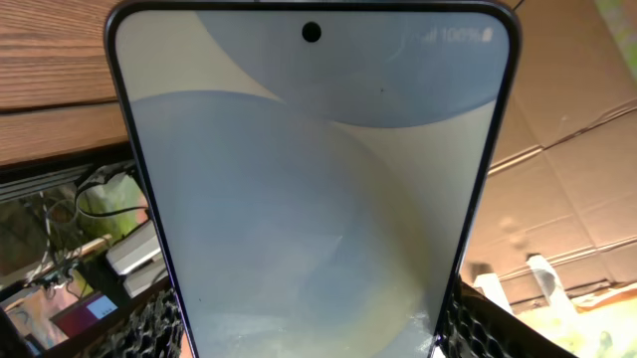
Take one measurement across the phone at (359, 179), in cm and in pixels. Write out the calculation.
Real size ≈ 7.5 cm
Endpoints: (142, 179), (484, 179)
Size in pixels = 484 - 142 = 342 px
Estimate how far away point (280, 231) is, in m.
0.076
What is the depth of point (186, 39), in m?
0.059
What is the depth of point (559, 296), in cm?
88.1
